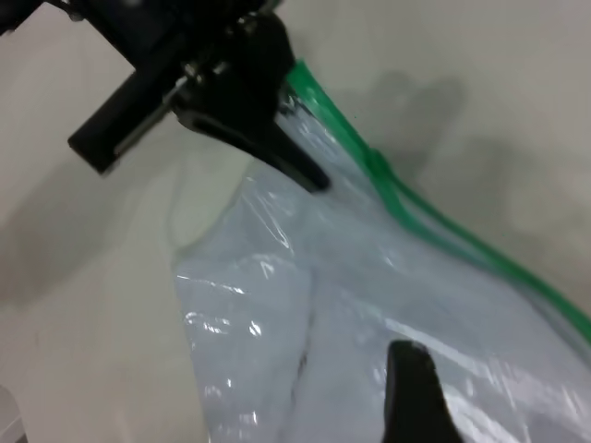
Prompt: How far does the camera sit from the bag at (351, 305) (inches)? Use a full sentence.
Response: Relative to the camera, the bag at (351, 305) sits at a depth of 12.9 inches.

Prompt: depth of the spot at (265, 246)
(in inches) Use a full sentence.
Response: The distance from the camera to the spot at (265, 246) is 14.7 inches.

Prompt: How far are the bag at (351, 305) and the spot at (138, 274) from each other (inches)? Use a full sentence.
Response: The estimated distance from the spot at (138, 274) to the bag at (351, 305) is 7.0 inches.

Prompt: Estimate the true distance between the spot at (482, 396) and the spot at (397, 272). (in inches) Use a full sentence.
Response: The estimated distance from the spot at (397, 272) to the spot at (482, 396) is 3.1 inches.

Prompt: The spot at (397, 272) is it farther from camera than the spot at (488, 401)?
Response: Yes

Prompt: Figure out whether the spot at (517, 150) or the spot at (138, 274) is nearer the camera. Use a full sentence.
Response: Between the spot at (138, 274) and the spot at (517, 150), the one closer to the camera is the spot at (517, 150).

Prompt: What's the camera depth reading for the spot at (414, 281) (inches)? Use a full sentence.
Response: The spot at (414, 281) is at a depth of 12.4 inches.

